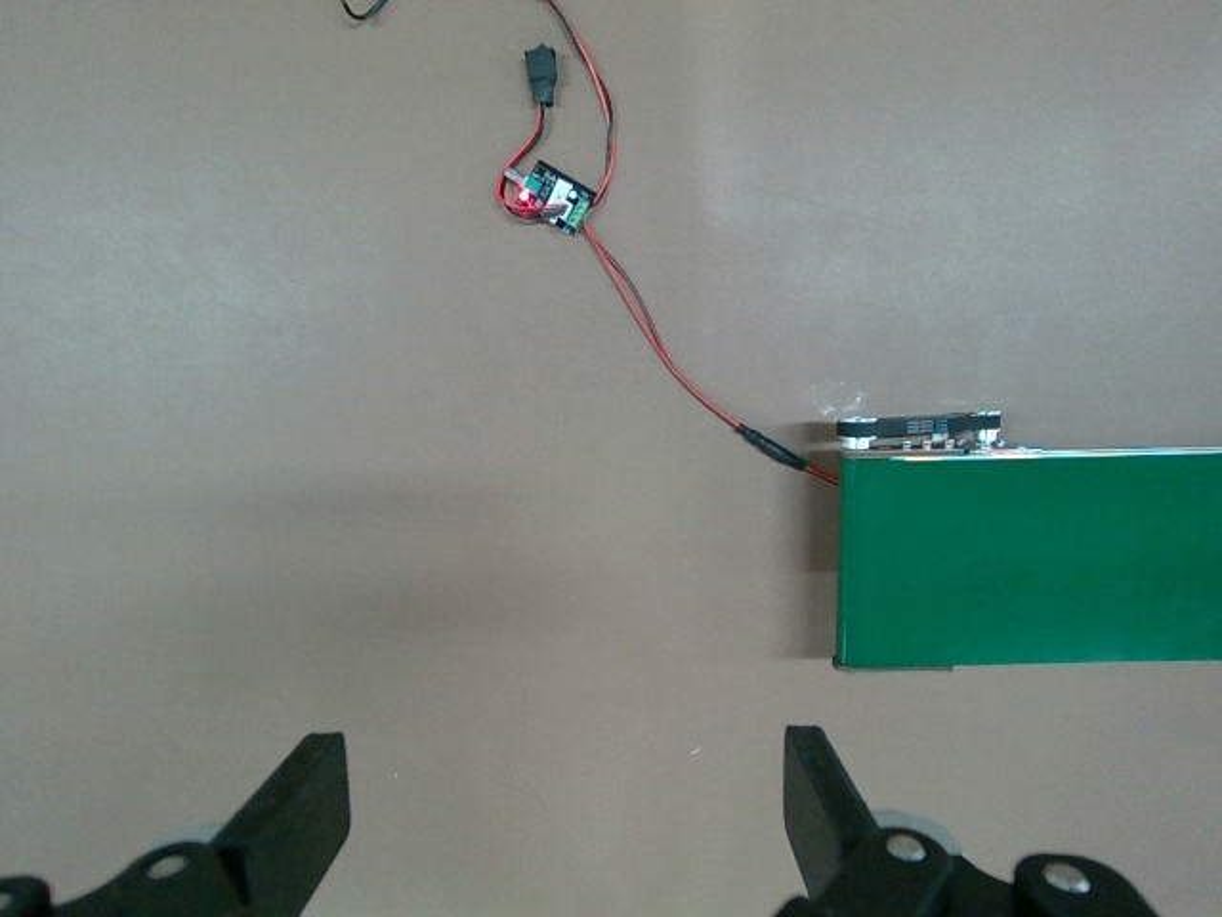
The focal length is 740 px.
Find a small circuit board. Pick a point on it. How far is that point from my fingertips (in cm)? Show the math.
Where the fingertips would meet: pixel (570, 746), depth ≈ 16.4 cm
Small circuit board: pixel (562, 199), depth ≈ 53.3 cm
Ahead = object depth - fingertip depth = 53.3 - 16.4 = 36.9 cm
Right of the fingertips ≈ -2.9 cm
Down from the fingertips ≈ -25.5 cm
Straight-line distance = sqrt(ahead^2 + right^2 + down^2) = sqrt(36.9^2 + (-2.9)^2 + (-25.5)^2) = 44.9 cm
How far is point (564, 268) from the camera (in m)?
0.551
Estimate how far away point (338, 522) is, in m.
0.586
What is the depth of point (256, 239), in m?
0.553
